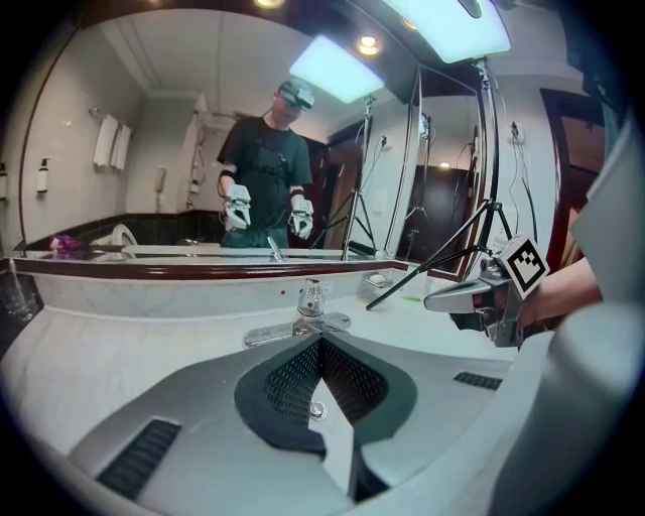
How far into the scene is the faucet at (307, 308), counting from the camera? (in centimeters)
=> Roughly 28.9 cm.
What's the distance to the surface at (252, 288) from the camera position? (in centimeters)
=> Maybe 33.0 cm.
Need depth of the surface at (365, 291) from the camera. (in centimeters)
=> Somewhere near 55.7 cm.
